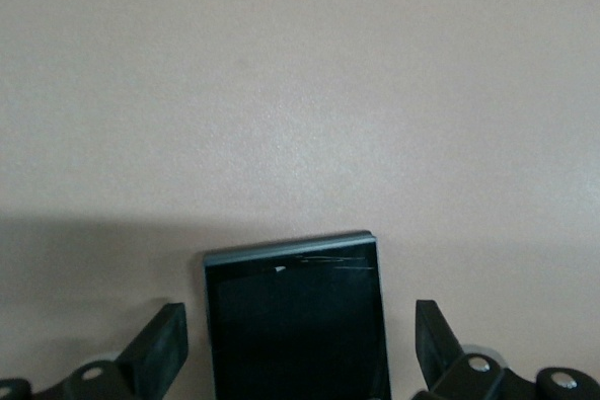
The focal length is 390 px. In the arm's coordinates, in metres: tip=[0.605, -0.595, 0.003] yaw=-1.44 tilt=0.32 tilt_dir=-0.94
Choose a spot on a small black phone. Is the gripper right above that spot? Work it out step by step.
Small black phone: at (296, 320)
Going straight down, the gripper lands at: (302, 309)
Offset right in the image ~ -0.003 m
Offset up in the image ~ -0.004 m
Image right, in the arm's axes = (cos(yaw), sin(yaw)) = (cos(-1.44), sin(-1.44)) = (0.130, -0.991)
Image up, in the arm's axes = (-sin(yaw), cos(yaw)) = (0.991, 0.130)
Move = offset right * image right + offset up * image up = -0.003 * (0.130, -0.991) + (-0.004) * (0.991, 0.130) = (-0.004, 0.002) m
Goal = tip + move = (0.605, -0.595) + (-0.004, 0.002) = (0.601, -0.593) m
Length of the move = sqrt((-0.004)**2 + 0.002**2) = 0.004 m
Lined up (within 0.02 m)? 0.004 < 0.02, so yes
